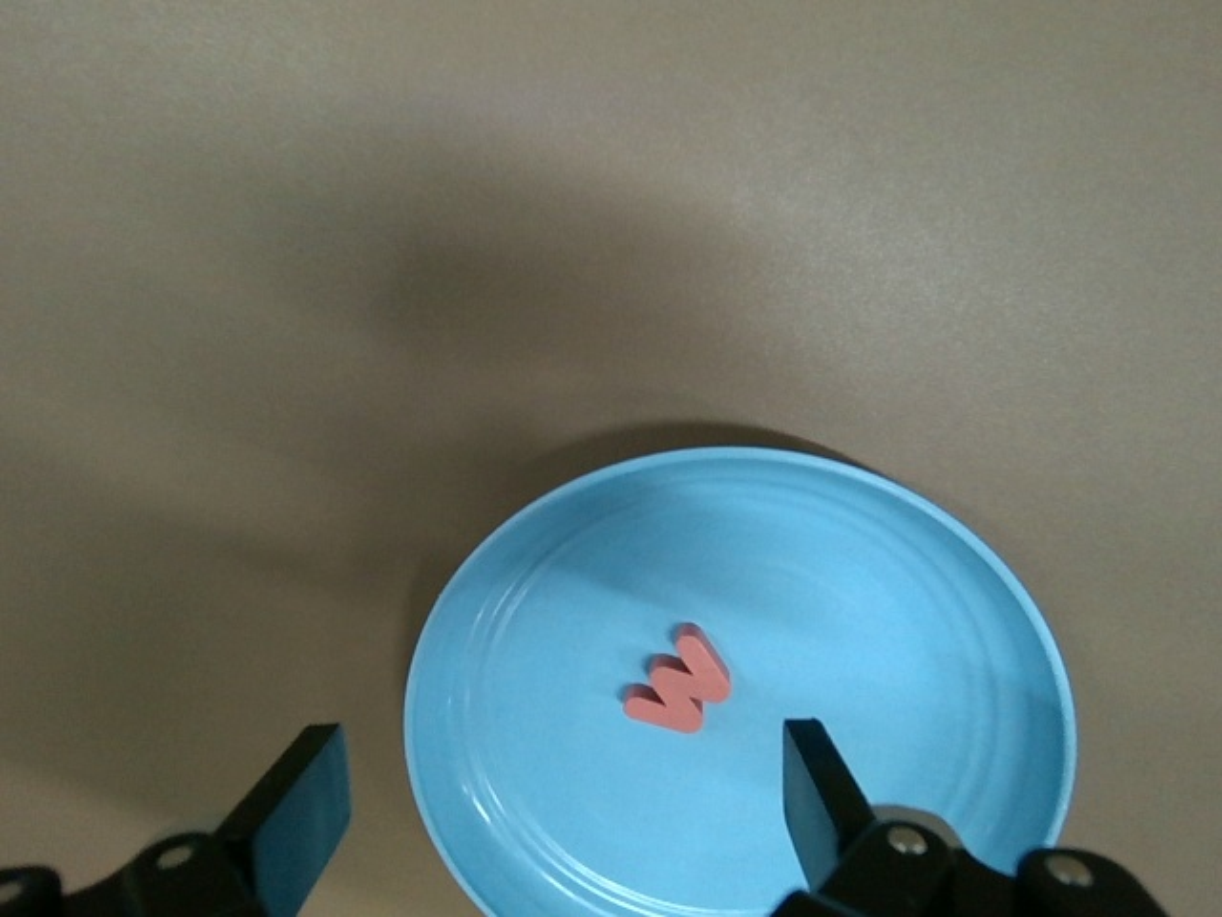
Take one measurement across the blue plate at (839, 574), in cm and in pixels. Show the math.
Actual size ≈ 18.6 cm
Edges: (407, 682), (1068, 682)
Size in pixels = 1068 − 407 = 661 px
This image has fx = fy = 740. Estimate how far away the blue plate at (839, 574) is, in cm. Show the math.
Depth = focal length × actual size / size in pixels = 740 × 18.6 / 661 = 20.8 cm
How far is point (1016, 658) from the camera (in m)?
0.21
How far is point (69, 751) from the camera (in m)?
0.27
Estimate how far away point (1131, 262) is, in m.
0.19
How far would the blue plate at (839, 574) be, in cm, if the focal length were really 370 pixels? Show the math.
Depth = focal length × actual size / size in pixels = 370 × 18.6 / 661 = 10.4 cm
